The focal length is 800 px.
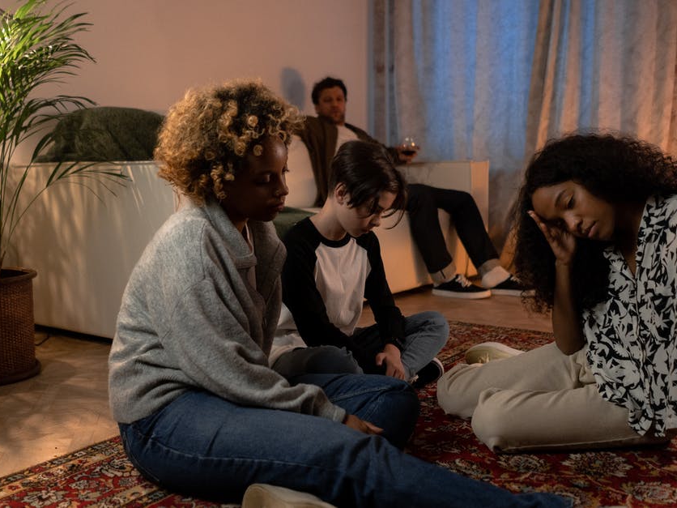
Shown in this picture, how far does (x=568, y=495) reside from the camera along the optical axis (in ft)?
5.06

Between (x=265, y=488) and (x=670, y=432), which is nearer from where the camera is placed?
(x=265, y=488)

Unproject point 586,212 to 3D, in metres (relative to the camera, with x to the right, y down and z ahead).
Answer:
(0.47, -0.08, 1.56)

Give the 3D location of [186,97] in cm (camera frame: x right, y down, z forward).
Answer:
(-27, -28, 141)

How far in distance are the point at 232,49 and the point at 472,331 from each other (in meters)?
2.08

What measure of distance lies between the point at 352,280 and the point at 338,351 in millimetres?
326

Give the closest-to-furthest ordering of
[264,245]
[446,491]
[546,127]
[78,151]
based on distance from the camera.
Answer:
[446,491] → [264,245] → [78,151] → [546,127]

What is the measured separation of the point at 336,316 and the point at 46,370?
1.06m

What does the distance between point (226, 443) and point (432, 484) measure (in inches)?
13.6

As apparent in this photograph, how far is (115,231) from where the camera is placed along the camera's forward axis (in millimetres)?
2787

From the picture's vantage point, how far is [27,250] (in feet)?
10.2

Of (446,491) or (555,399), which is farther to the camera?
(555,399)

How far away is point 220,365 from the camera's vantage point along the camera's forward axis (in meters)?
1.32

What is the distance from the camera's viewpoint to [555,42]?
4.47 metres

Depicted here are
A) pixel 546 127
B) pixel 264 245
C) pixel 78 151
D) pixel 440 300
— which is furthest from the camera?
pixel 546 127

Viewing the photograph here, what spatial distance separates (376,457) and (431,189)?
2826 millimetres

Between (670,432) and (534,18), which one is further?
(534,18)

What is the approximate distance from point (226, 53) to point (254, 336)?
9.84 feet

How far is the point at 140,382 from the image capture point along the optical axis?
1398 mm

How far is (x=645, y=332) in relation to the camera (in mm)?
1613

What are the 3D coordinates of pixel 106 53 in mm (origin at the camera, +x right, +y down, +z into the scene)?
(-1030, -892, 3515)

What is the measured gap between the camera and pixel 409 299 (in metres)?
3.81

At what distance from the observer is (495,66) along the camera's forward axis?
4.76 metres
